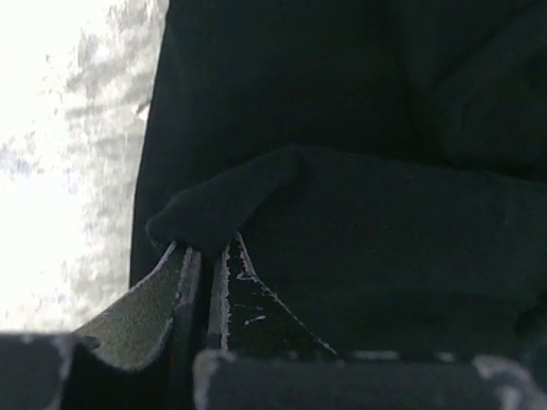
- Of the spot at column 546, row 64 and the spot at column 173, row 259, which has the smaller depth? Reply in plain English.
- That's the spot at column 173, row 259.
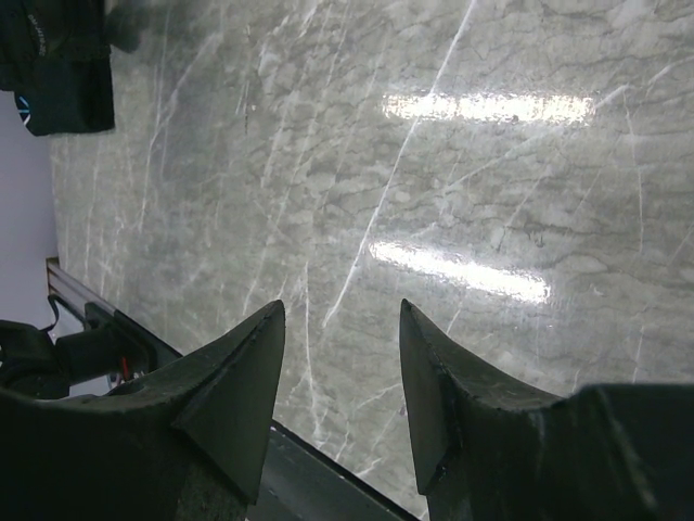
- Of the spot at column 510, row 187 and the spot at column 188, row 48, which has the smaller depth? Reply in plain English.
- That's the spot at column 510, row 187.
